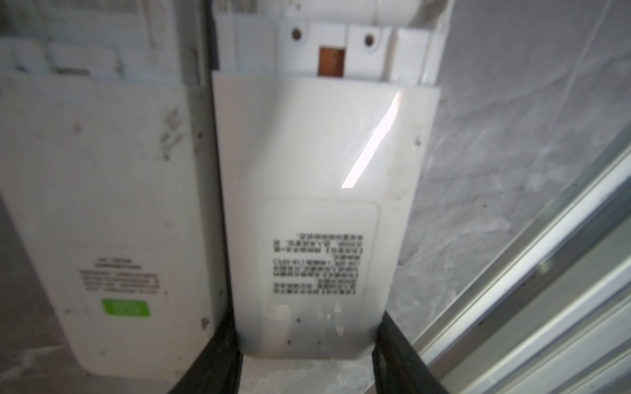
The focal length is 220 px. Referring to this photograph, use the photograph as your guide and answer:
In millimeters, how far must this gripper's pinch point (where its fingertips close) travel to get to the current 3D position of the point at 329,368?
36

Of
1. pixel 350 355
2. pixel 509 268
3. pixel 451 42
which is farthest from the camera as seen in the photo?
pixel 509 268

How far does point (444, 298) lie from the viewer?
0.302 feet

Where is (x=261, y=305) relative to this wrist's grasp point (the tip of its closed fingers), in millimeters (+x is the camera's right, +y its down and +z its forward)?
(-14, -17, -24)

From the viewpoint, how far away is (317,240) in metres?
0.062

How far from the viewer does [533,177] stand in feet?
0.239

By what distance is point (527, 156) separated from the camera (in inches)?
2.77

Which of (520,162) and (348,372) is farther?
(348,372)

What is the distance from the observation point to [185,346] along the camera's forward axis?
0.262 feet

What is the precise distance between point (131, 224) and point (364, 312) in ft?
0.248

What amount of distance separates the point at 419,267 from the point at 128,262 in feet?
0.329

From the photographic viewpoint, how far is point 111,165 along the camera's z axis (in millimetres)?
58

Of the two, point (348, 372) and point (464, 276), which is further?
point (348, 372)

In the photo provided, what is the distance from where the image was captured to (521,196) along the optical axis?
0.247 ft

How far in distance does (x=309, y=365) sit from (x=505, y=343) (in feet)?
0.325

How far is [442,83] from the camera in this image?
0.063 metres

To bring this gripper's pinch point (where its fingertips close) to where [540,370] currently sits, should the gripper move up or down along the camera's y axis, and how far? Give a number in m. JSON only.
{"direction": "down", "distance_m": 0.033}

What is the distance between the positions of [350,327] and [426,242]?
0.040 m

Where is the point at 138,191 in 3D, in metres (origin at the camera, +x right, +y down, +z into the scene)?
(-0.046, 0.000, 0.060)

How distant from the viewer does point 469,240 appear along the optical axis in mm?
82

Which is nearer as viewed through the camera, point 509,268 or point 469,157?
point 469,157

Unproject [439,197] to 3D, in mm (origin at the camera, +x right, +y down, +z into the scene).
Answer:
(45, 1, 76)

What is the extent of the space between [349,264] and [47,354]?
0.159 m

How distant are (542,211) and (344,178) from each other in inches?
2.97

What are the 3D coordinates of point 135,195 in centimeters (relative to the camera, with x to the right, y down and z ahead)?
(-4.7, 0.1, 6.1)

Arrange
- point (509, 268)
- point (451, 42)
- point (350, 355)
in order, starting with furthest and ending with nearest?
point (509, 268)
point (350, 355)
point (451, 42)

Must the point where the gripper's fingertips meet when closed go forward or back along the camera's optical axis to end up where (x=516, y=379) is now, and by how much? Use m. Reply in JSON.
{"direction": "forward", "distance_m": 0.020}
